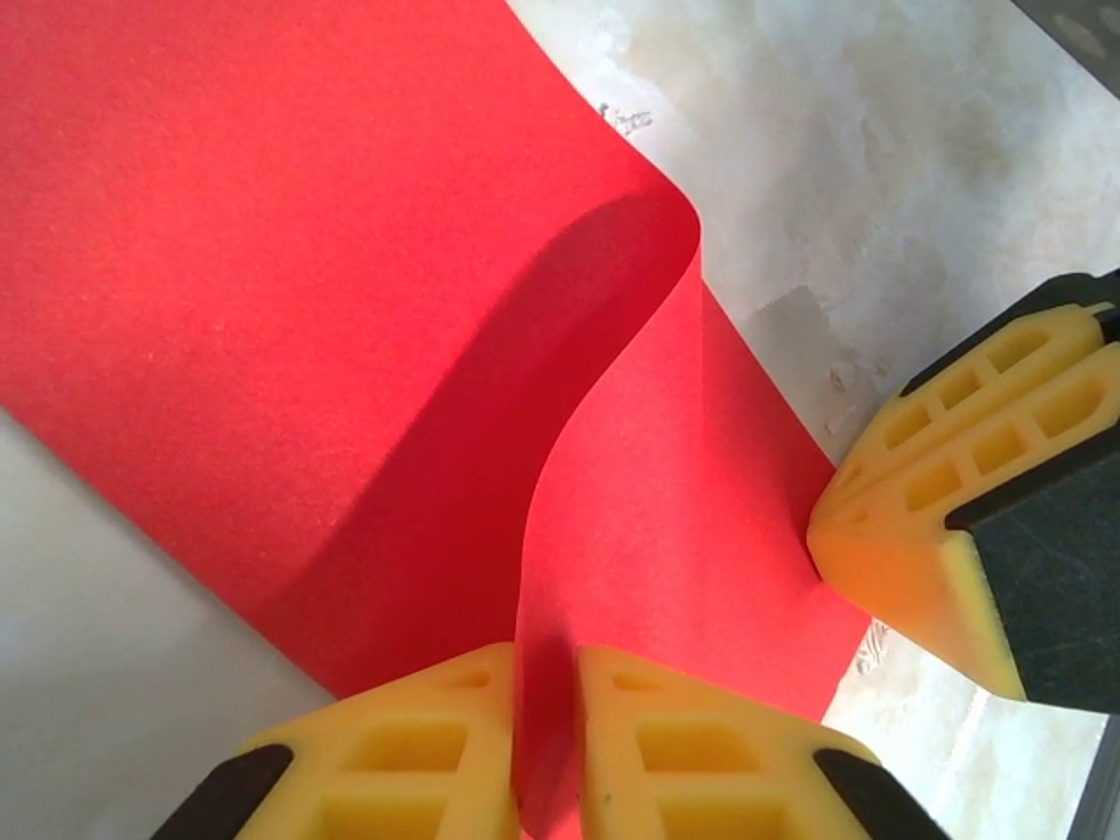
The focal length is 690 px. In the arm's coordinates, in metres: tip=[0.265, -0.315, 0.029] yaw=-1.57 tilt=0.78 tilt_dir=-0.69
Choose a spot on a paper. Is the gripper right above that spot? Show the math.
Paper: pixel (263, 263)
Where the gripper would land: (552, 676)
Error right in the image ≈ -0.038 m
Error up in the image ≈ 0.055 m
Image right, in the arm's axes = (cos(yaw), sin(yaw)) = (cos(-1.57), sin(-1.57)) = (0.001, -1.000)
Image up, in the arm's axes = (-sin(yaw), cos(yaw)) = (1.000, 0.001)
Move = error right · image right + error up · image up = -0.038 · (0.001, -1.000) + 0.055 · (1.000, 0.001) = (0.055, 0.038) m
Target = tip + move = (0.265, -0.315) + (0.055, 0.038) = (0.320, -0.277) m
Distance to move = √(0.055² + 0.038²) = 0.067 m
Lined up (within 0.02 m)? 0.067 ≥ 0.02, so no
